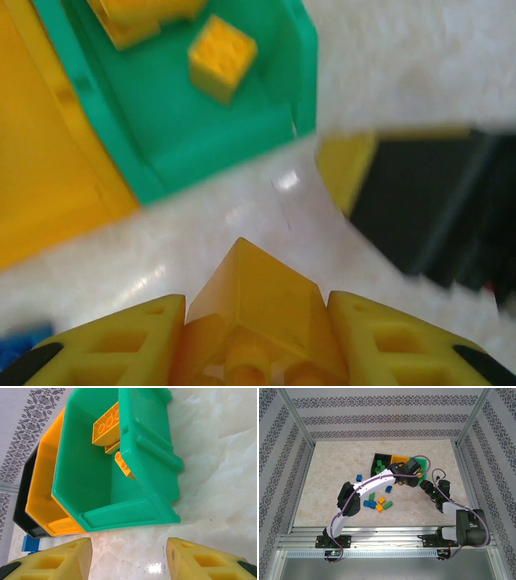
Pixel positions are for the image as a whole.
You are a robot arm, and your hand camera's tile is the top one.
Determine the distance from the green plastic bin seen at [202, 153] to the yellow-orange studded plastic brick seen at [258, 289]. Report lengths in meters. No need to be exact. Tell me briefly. Around 0.12 metres, point to point.
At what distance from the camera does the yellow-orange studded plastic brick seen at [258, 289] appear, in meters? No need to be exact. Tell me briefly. 0.08 metres, roughly.
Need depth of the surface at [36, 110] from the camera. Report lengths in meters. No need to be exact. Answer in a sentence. Its depth is about 0.21 metres.
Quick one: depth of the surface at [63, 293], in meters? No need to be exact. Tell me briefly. Roughly 0.21 metres from the viewpoint.
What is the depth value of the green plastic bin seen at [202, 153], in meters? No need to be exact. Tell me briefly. Roughly 0.18 metres from the viewpoint.
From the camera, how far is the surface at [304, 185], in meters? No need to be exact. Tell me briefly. Looks like 0.24 metres.
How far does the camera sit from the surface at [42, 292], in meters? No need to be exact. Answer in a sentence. That's 0.20 metres.
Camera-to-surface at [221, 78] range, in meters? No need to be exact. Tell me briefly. Roughly 0.19 metres from the viewpoint.
